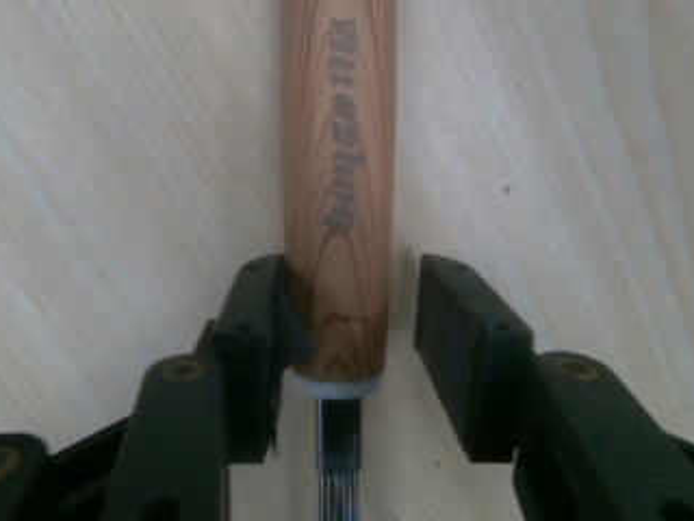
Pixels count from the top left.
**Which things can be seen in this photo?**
A wood-grained handle with a metallic part at its end, two dark gripper jaws and a pale wood-grain surface.

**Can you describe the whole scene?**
A brown, wood-grained handle with grey lettering lies on a pale wood-grain surface. A light band and a narrow, shiny metallic part are at its lower end. Dark gripper jaws sit on either side of it.

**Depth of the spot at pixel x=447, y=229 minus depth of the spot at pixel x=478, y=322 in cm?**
4.1 cm

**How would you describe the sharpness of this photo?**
Slightly soft and grainy

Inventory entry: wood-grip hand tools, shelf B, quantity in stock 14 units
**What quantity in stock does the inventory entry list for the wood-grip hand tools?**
The entry lists 14 units in stock.

